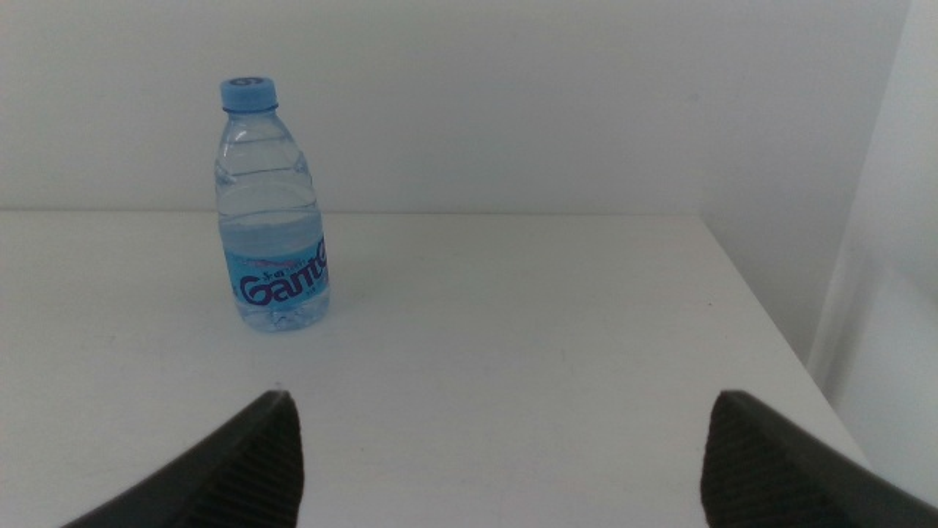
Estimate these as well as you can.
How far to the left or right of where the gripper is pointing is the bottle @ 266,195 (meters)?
left by 0.134 m

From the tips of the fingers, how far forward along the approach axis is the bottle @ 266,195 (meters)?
0.305 m

